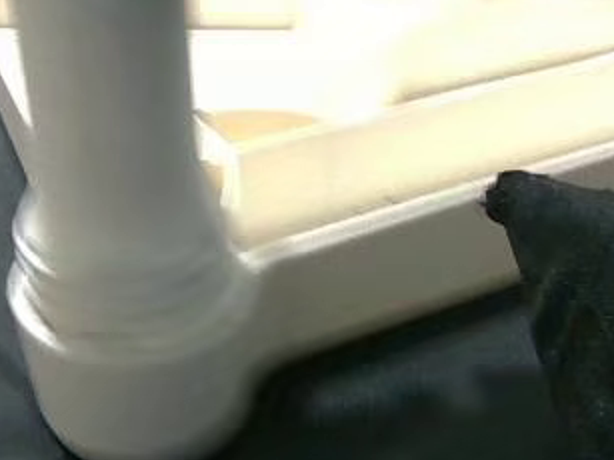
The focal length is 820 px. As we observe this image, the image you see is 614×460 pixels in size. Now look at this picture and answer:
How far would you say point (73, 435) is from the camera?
0.183m

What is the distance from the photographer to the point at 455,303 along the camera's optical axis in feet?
0.762

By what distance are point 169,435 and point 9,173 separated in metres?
0.159

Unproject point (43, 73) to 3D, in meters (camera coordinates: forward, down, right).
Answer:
(0.138, -0.028, -0.047)

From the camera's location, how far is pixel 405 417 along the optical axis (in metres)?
0.205

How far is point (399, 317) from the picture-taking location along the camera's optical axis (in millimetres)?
224

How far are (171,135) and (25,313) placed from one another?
0.184 ft

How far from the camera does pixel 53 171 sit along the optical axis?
0.151 metres

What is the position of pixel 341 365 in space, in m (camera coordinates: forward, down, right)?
(0.217, 0.034, 0.008)

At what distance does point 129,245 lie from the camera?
0.515 feet

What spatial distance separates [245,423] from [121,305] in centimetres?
5.5

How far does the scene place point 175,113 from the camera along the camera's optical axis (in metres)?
0.148

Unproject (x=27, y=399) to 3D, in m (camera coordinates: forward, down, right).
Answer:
(0.203, 0.043, -0.072)

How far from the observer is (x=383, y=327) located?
0.736 feet

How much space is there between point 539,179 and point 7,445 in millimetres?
145

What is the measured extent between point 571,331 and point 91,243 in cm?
9.5

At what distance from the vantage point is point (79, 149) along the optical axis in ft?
0.476

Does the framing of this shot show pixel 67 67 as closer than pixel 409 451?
Yes
